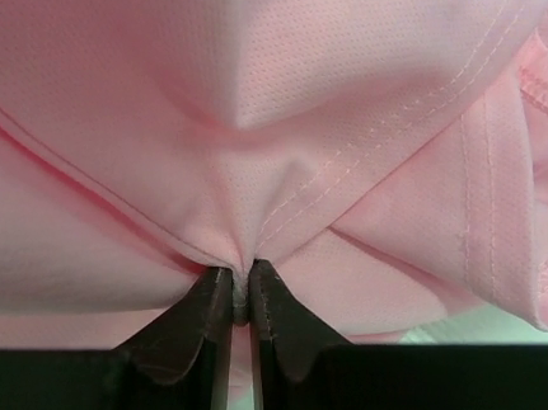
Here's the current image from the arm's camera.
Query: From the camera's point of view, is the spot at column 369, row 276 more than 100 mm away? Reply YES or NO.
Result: YES.
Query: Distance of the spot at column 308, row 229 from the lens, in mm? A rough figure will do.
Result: 160 mm.
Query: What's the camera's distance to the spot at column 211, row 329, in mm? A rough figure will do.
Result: 94 mm.
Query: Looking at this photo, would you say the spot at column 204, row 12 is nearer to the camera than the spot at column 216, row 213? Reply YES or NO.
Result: YES.
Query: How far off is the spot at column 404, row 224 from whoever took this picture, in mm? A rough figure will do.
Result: 170 mm.
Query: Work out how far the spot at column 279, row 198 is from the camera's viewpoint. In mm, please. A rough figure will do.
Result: 155 mm.
